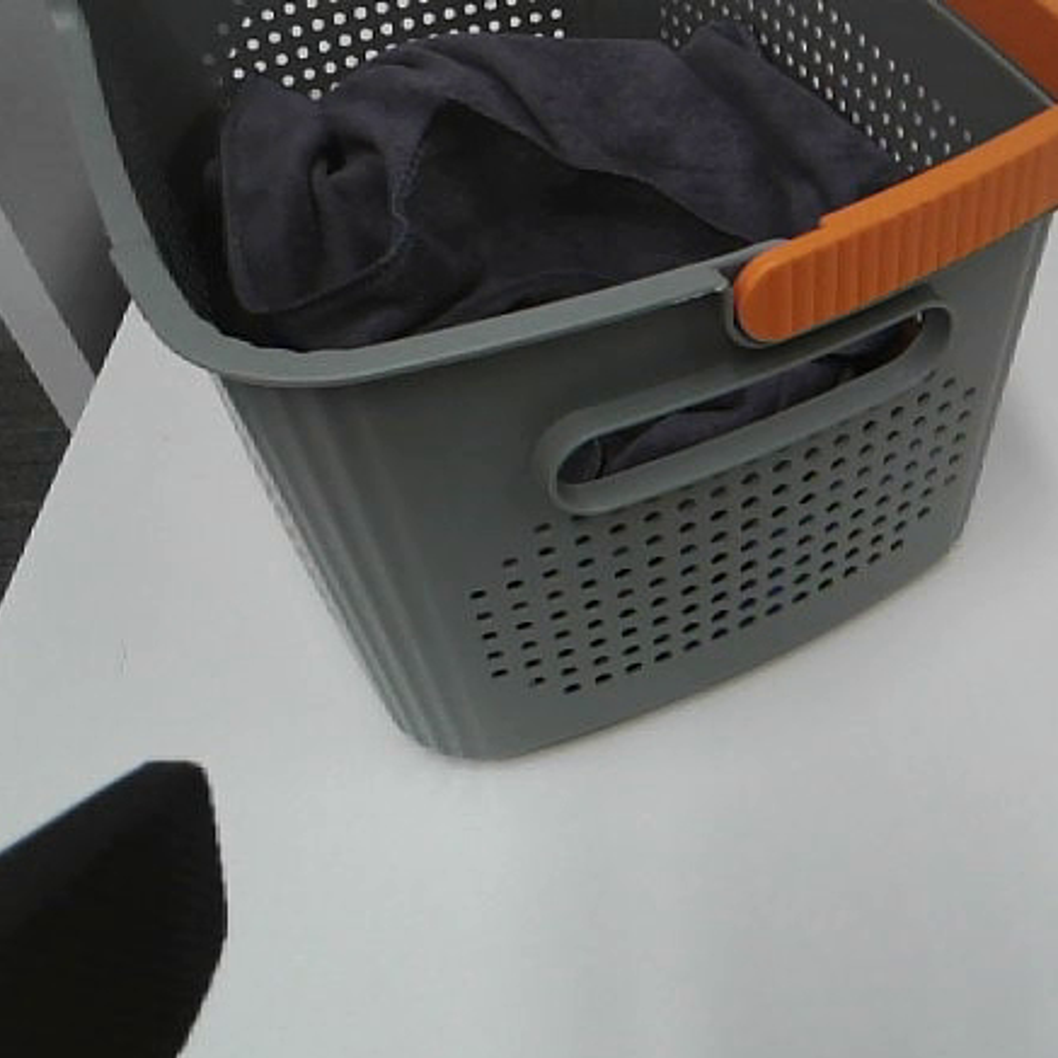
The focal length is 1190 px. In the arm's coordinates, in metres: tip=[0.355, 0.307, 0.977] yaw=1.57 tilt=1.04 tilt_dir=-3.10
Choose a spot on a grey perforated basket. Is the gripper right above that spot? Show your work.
Grey perforated basket: at (720, 558)
Where the gripper would land: below the image
Offset right in the image ≈ 0.000 m
Offset up in the image ≈ 0.167 m
Image right, in the arm's axes = (cos(yaw), sin(yaw)) = (cos(1.57), sin(1.57)) = (0.001, 1.000)
Image up, in the arm's axes = (-sin(yaw), cos(yaw)) = (-1.000, 0.001)
Move = offset right × image right + offset up × image up = 0.000 × (0.001, 1.000) + 0.167 × (-1.000, 0.001) = (-0.167, 0.000) m
New position = tip + move = (0.355, 0.307) + (-0.167, 0.000) = (0.188, 0.307) m
Length of the move = √((-0.167)² + 0.000²) = 0.167 m
Lined up (within 0.02 m)? 0.167 ≥ 0.02, so no
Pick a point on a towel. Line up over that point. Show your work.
Towel: at (524, 173)
Where the gripper would land: below the image
Offset right in the image ≈ -0.066 m
Offset up in the image ≈ 0.318 m
Image right, in the arm's axes = (cos(yaw), sin(yaw)) = (cos(1.57), sin(1.57)) = (0.001, 1.000)
Image up, in the arm's axes = (-sin(yaw), cos(yaw)) = (-1.000, 0.001)
Move = offset right × image right + offset up × image up = -0.066 × (0.001, 1.000) + 0.318 × (-1.000, 0.001) = (-0.318, -0.066) m
New position = tip + move = (0.355, 0.307) + (-0.318, -0.066) = (0.037, 0.241) m
Length of the move = √((-0.318)² + (-0.066)²) = 0.325 m
Already lined up (within 0.02 m)? 0.325 ≥ 0.02, so no
